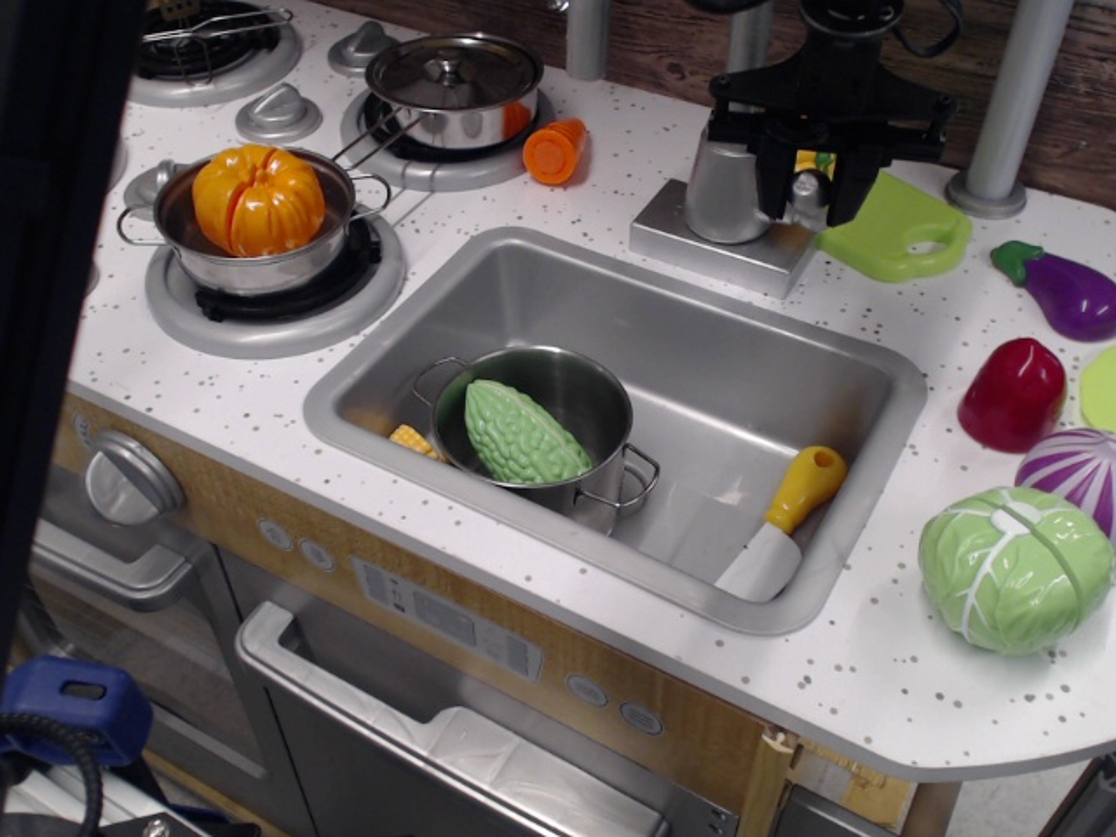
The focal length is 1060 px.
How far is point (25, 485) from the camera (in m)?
0.17
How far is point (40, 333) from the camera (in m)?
0.16
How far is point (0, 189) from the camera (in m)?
0.15
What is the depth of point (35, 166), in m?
0.15
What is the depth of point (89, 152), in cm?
15.5
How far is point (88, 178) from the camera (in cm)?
15.7
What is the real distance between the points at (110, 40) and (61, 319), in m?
0.04
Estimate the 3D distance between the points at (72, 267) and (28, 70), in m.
0.03
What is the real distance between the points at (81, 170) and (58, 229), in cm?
0.9
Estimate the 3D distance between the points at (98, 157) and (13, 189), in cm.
1.3
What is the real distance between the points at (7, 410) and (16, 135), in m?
0.04
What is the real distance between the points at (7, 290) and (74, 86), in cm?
3.1
